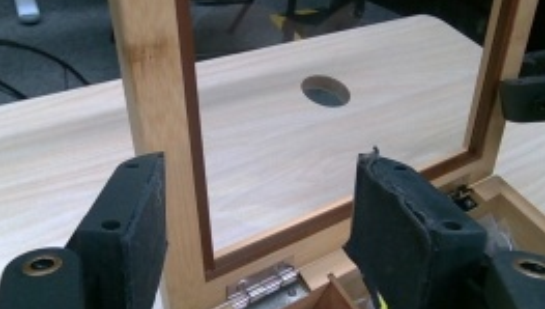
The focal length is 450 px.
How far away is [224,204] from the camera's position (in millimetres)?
191

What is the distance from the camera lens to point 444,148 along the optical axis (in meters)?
0.280

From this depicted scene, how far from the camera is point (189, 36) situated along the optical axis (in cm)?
14.6

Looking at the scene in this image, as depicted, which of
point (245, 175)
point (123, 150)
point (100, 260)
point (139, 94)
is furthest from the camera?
point (123, 150)

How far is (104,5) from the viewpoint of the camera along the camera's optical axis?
1.628 m

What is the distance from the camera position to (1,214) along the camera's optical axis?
0.287 metres

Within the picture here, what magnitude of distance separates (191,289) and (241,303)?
28 mm

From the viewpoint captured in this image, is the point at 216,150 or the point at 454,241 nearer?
the point at 454,241

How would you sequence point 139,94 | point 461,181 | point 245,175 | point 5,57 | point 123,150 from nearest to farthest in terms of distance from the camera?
1. point 139,94
2. point 245,175
3. point 461,181
4. point 123,150
5. point 5,57

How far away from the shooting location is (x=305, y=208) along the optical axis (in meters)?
0.222

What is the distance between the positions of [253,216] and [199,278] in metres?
0.036

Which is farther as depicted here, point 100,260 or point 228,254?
point 228,254

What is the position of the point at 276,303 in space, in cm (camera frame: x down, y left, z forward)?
(7.0, -0.2, 21.1)

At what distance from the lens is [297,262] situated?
225 mm

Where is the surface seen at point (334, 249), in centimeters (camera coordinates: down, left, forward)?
(5.0, -3.2, 23.8)

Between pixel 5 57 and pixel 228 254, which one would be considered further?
pixel 5 57

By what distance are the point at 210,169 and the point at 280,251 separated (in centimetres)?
5.9

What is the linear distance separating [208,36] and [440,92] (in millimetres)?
152

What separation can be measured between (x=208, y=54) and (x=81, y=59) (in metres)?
1.385

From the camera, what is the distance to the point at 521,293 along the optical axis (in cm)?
6.6

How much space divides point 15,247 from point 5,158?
0.082 metres

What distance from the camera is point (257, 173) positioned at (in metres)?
0.197

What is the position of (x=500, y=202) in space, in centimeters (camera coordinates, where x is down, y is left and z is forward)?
(3.0, -14.1, 29.6)
